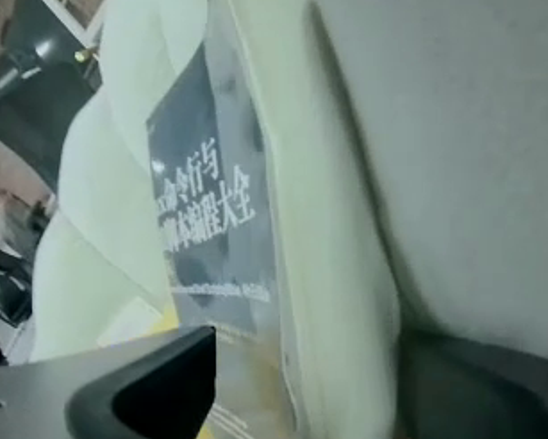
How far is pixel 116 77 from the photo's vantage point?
1.056 ft

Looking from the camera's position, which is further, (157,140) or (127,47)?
(127,47)

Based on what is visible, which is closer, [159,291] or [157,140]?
[157,140]

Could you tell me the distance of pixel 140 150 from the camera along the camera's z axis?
13.50 inches

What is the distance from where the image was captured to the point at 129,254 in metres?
0.392

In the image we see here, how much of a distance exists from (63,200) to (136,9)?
0.348 m

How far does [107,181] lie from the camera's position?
380 millimetres

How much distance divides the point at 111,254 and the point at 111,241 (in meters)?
0.021

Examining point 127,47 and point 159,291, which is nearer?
point 127,47

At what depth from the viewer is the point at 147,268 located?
0.389 meters

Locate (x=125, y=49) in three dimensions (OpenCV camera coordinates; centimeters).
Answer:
(-18.7, -20.4, 28.0)

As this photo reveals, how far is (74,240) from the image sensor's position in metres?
0.418

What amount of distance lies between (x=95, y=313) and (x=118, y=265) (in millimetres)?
83

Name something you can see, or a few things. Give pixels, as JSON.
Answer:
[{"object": "book", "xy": [209, 198]}]

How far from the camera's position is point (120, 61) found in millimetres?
300

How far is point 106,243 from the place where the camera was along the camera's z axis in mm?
400

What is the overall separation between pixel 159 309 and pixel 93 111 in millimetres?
324

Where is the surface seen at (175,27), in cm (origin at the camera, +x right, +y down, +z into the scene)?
(-8.8, -16.1, 19.7)
